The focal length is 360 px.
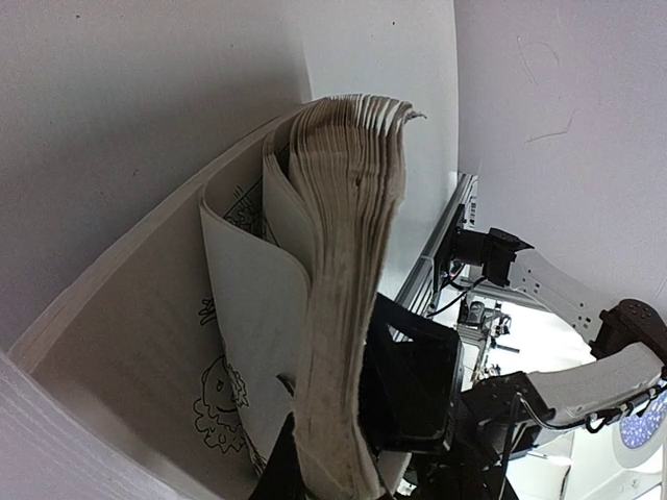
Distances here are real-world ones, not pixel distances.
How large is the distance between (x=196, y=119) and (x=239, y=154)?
26mm

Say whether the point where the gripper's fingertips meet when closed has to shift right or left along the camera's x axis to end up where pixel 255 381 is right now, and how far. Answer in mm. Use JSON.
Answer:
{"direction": "left", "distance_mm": 28}

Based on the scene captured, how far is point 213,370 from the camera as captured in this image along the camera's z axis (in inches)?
5.82

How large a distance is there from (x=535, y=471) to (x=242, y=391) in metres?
4.944

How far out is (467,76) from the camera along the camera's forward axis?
587 mm

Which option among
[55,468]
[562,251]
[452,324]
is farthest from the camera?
[452,324]

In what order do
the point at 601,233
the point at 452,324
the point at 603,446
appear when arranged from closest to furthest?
1. the point at 601,233
2. the point at 452,324
3. the point at 603,446

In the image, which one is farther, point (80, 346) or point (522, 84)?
point (522, 84)

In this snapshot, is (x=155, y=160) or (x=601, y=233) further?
(x=601, y=233)

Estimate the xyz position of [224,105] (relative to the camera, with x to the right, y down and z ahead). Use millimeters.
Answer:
(-47, -66, 156)

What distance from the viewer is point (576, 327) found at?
0.393 m

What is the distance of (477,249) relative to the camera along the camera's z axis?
590 millimetres

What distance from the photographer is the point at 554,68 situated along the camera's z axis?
496 mm

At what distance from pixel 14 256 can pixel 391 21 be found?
1.121ft

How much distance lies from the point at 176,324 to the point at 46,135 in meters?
0.087

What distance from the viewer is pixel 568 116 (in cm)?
53.6

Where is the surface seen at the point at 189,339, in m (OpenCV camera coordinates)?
(-0.056, 0.040, 0.137)

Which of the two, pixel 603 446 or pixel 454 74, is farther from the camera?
pixel 603 446

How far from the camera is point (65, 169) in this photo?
0.099 metres

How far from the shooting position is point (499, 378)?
0.868 feet

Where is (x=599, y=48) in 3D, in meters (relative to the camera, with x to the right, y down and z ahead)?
(0.485, -0.344, 0.427)

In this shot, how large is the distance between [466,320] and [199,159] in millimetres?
5197

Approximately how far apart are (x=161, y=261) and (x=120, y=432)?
0.073 meters

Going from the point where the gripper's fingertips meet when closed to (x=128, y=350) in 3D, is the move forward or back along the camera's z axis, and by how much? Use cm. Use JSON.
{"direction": "forward", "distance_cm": 2.3}

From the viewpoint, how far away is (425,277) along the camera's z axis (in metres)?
0.522

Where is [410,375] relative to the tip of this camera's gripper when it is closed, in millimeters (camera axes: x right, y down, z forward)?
(41, 9, 63)

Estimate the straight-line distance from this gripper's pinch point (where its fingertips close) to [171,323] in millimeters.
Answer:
75
